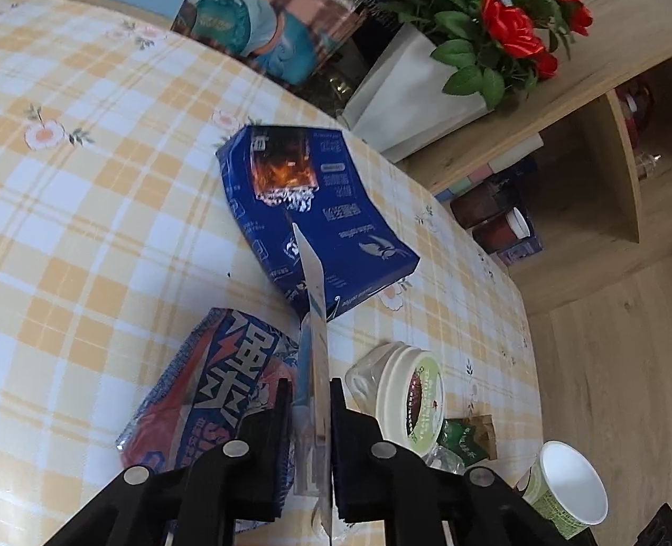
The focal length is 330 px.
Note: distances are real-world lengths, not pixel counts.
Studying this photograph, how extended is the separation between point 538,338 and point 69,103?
3.179ft

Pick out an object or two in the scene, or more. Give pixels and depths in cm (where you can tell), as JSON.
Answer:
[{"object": "round lid", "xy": [410, 401], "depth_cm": 20.1}, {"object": "dark blue coffee box", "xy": [310, 227]}, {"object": "printed card", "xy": [318, 375], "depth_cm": 10.4}]

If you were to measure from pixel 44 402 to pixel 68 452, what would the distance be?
0.085 feet

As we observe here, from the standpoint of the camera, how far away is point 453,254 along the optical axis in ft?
1.48

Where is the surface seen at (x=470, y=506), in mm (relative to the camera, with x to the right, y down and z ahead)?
(32, 51, 55)

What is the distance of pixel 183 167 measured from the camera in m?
0.20

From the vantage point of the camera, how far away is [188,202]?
0.20 m

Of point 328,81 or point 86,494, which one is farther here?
point 328,81

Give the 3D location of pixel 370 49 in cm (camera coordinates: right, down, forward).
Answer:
(7.5, -42.8, 51.4)

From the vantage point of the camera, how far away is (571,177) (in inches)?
26.68

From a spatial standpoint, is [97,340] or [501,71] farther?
[501,71]

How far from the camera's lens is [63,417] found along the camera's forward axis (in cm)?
9.8

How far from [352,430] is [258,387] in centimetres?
8.2

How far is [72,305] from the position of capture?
123 mm

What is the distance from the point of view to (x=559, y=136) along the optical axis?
0.67 meters

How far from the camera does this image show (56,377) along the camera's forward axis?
0.339 feet

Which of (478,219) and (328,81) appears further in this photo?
(478,219)

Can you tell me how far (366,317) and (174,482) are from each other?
21.4 cm
